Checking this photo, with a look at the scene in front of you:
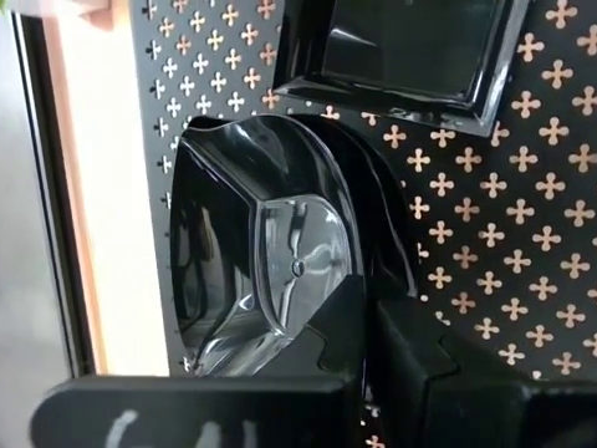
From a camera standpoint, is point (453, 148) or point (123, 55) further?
point (123, 55)

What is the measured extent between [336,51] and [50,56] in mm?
412

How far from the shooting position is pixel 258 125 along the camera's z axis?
129 mm

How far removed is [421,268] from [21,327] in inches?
104.96

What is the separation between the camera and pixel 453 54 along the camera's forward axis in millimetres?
111

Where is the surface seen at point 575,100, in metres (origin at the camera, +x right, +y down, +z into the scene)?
(0.080, -0.036, 0.110)

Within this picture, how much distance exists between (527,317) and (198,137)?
12.6 cm

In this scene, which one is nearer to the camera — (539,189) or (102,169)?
(539,189)

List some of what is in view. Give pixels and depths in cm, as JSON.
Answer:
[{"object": "glossy wavy plate", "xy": [269, 254], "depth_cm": 13.1}, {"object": "square plate", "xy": [412, 50], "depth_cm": 11.6}]

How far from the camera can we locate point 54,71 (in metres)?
0.43

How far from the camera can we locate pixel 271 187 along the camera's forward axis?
0.13 meters

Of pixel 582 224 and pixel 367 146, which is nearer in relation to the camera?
pixel 582 224

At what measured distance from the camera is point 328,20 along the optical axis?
124mm

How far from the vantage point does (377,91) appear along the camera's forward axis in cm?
12.2

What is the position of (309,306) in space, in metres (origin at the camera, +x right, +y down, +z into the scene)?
(0.003, 0.025, 0.121)

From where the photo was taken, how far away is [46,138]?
430 millimetres

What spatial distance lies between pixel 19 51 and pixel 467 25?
1.492ft

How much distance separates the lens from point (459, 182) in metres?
0.13
